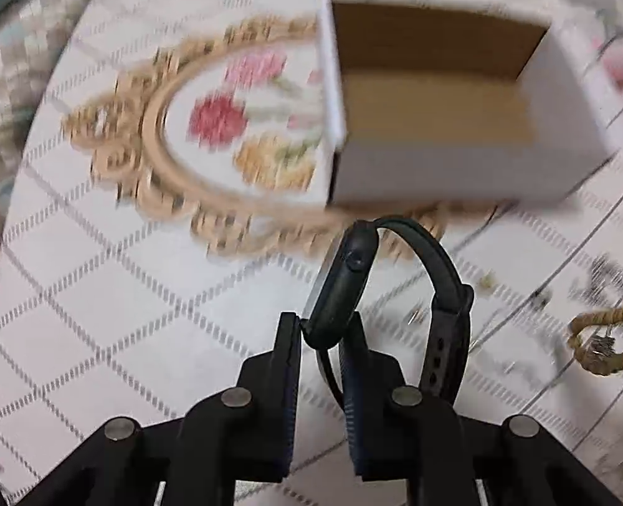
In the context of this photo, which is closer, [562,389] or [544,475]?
[544,475]

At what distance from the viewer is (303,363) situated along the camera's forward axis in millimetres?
220

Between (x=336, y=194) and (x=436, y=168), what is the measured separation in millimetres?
62

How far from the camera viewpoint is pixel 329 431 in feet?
0.684

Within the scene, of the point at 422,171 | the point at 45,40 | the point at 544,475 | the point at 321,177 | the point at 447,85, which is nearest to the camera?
the point at 544,475

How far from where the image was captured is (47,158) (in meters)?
0.253

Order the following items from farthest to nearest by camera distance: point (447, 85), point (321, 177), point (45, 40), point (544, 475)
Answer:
1. point (45, 40)
2. point (447, 85)
3. point (321, 177)
4. point (544, 475)

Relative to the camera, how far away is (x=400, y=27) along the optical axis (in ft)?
0.801

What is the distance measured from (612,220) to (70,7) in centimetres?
61.3

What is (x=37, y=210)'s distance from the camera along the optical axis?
0.240 m

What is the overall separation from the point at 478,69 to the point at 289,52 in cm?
16.4

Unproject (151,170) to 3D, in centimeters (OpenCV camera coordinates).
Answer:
(-11.5, -5.7, 25.1)

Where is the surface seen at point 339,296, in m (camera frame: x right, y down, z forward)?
(0.008, 0.013, 0.113)

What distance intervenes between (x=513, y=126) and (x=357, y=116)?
13.1cm

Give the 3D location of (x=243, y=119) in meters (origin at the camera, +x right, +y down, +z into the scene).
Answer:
(-0.050, -0.096, 0.263)

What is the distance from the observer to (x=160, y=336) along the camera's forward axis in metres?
0.221

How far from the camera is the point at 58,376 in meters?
0.209

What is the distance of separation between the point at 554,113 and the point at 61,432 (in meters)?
0.428

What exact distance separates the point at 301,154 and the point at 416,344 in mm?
147

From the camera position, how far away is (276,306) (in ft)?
0.749

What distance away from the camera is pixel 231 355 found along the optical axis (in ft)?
0.721

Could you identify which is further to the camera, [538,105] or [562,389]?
[538,105]

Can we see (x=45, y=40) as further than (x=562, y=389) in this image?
Yes
